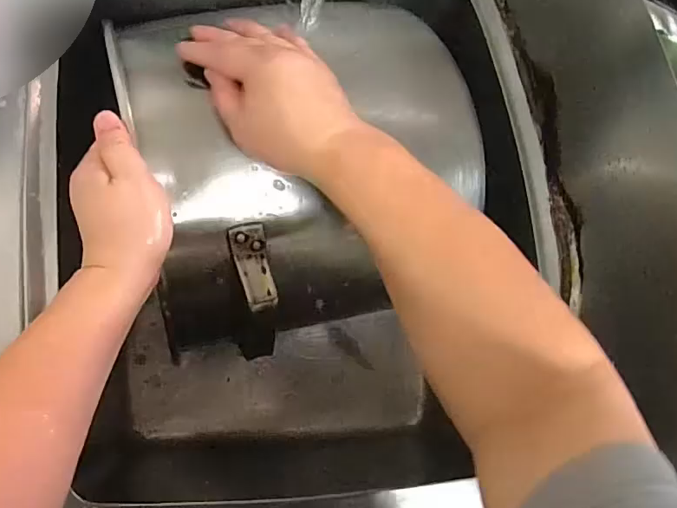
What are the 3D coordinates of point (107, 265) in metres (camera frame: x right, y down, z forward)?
(-0.145, 0.005, 0.315)

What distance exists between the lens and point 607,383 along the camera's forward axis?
0.250 meters

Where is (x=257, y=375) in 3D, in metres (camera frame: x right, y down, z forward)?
(-0.107, 0.164, 0.703)

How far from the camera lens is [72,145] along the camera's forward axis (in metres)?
0.415

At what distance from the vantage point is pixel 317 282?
460 mm

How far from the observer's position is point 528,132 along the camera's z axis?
51.0cm

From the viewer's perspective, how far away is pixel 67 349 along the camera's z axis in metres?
0.285

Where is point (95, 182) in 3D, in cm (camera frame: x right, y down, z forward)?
(-15.5, -5.1, 32.2)

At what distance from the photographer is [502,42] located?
0.527 meters

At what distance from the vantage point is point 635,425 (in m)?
0.244

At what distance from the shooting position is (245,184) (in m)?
0.396

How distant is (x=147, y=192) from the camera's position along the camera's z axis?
329 mm
